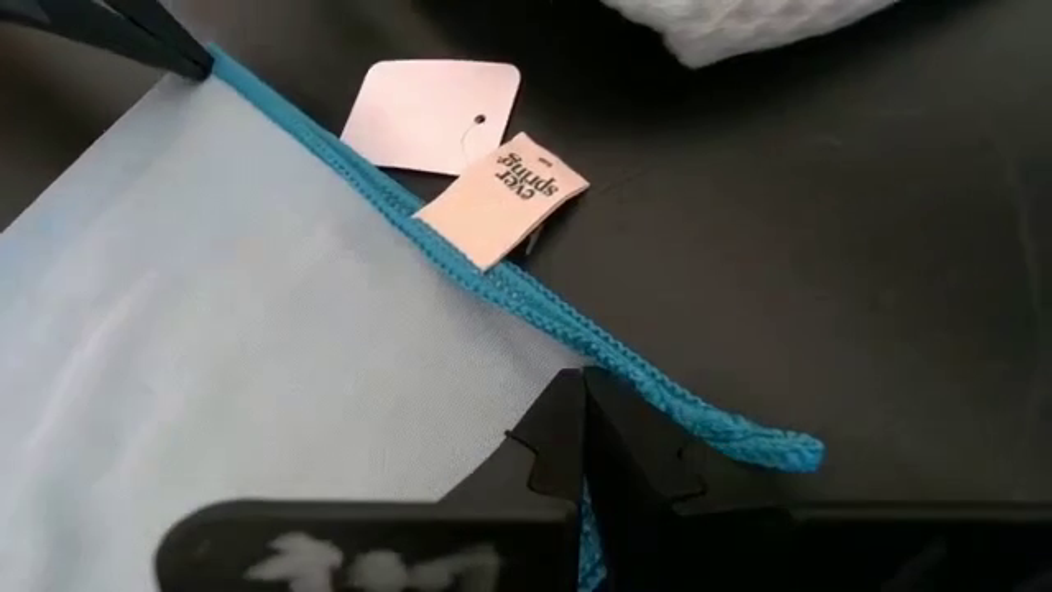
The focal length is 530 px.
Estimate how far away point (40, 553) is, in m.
0.126
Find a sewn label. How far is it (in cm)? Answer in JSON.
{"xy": [513, 188], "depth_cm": 12.8}
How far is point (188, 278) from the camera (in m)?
0.144
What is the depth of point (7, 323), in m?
0.152
